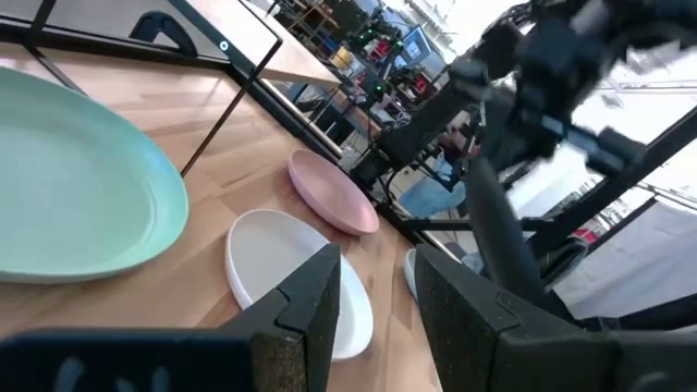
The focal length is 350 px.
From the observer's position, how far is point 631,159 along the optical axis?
283 mm

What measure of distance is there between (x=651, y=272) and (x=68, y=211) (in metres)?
2.637

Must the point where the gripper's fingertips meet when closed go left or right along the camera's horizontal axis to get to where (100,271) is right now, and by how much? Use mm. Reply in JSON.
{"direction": "left", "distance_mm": 165}

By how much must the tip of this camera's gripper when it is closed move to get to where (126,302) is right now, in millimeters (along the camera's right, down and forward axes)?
(-164, 52, 130)

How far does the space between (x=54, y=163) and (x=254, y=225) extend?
0.594 feet

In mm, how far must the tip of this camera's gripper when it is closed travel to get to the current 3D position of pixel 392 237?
615

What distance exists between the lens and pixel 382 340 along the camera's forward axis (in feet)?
1.396

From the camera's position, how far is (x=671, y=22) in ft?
0.850

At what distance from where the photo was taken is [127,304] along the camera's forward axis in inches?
9.42

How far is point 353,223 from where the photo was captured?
0.615m

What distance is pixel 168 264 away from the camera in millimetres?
286

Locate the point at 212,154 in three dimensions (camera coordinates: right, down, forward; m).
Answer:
(-0.181, -0.059, 0.462)

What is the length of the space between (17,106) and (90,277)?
17.3 centimetres

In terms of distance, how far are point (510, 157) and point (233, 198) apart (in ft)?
1.008

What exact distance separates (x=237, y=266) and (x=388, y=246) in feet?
1.230

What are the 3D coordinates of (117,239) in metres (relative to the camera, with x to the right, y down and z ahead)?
(-0.180, 0.031, 0.269)

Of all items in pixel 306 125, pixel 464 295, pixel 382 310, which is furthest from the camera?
pixel 306 125

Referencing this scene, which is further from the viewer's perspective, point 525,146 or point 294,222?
point 294,222

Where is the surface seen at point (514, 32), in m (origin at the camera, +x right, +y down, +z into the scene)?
(0.259, -0.265, 0.554)

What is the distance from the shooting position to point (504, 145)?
32.7cm

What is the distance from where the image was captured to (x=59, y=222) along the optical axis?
246 millimetres

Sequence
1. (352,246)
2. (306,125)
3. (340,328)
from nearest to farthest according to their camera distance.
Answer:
1. (340,328)
2. (352,246)
3. (306,125)

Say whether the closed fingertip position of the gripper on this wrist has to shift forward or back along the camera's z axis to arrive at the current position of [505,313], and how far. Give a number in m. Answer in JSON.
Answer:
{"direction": "back", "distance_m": 0.045}

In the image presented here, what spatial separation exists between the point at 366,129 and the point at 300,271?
5.635 ft

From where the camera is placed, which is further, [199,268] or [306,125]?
[306,125]

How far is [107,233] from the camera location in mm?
266
